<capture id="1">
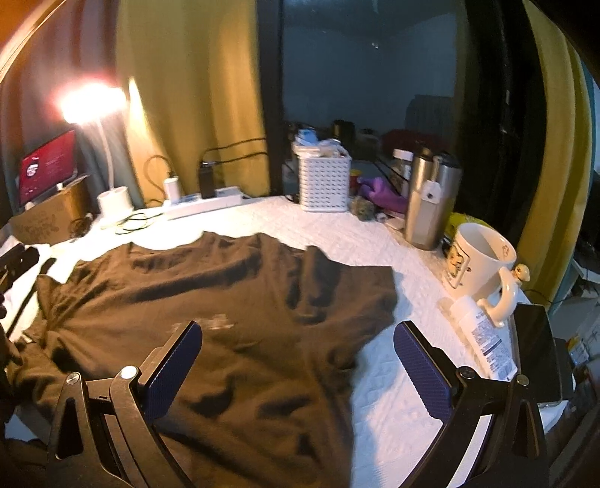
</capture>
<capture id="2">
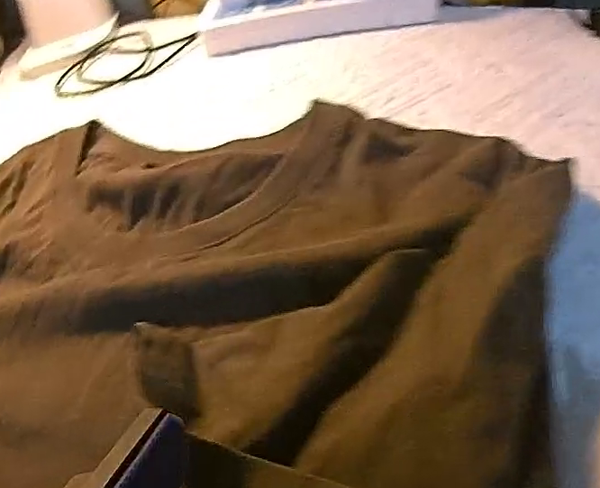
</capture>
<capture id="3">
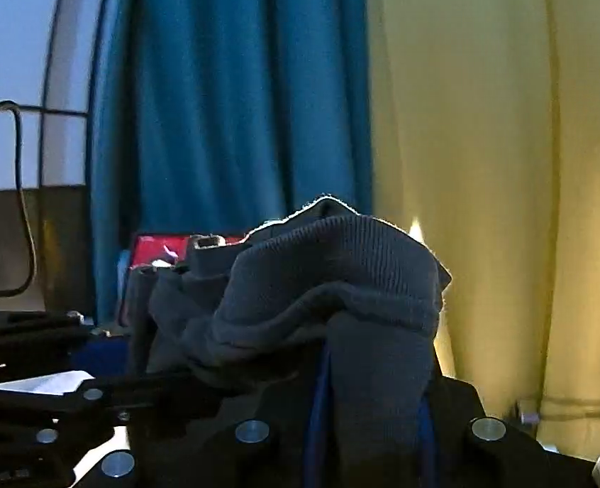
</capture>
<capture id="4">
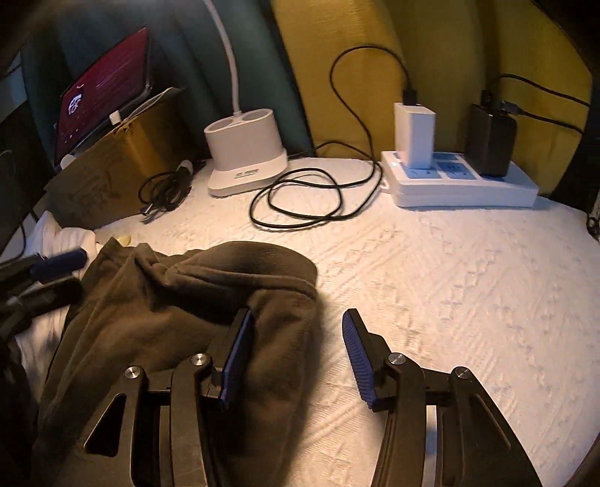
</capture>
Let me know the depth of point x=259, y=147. 260mm
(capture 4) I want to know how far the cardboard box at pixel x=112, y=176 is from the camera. 225mm
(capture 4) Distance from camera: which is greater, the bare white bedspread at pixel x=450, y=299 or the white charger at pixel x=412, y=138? the white charger
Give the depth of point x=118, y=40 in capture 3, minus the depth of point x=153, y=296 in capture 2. 432mm
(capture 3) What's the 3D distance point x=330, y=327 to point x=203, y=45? 736mm
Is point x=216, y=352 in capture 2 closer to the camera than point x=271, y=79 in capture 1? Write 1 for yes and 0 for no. 1
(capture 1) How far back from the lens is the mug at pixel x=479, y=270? 216mm
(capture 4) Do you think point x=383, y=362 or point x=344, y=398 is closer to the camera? point x=383, y=362
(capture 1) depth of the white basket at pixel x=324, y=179 431mm
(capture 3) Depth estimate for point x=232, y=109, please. 715mm
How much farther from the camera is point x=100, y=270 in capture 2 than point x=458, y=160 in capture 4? 71mm
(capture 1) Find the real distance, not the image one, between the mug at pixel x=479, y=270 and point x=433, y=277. 86mm
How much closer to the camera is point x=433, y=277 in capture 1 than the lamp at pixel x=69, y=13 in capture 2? 188mm
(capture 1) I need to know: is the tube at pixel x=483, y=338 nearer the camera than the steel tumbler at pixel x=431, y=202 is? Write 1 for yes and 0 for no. 1
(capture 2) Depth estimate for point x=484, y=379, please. 159mm
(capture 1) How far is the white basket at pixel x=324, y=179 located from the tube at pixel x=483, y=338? 378mm
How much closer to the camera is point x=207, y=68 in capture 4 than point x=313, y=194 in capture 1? 247mm
